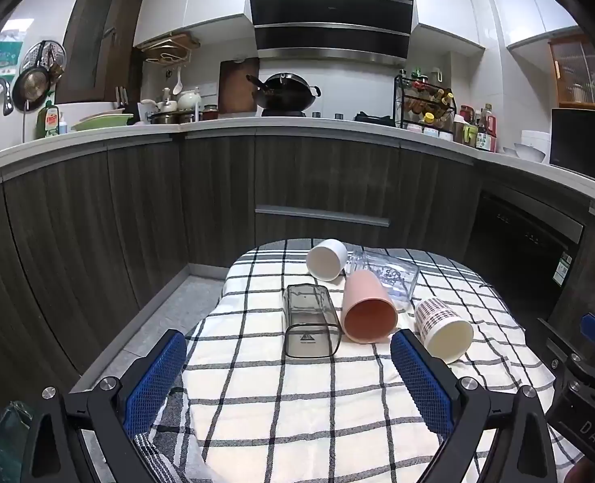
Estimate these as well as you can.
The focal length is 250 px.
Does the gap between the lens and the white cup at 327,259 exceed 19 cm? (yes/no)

yes

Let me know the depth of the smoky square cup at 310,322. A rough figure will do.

It's 34 cm away.

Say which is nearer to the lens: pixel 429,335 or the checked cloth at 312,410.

Closer: the checked cloth at 312,410

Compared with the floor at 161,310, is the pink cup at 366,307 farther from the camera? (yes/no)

no

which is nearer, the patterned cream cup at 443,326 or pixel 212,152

Pretty sure it's the patterned cream cup at 443,326.

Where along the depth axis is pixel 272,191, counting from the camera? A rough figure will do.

It's roughly 106 cm from the lens.

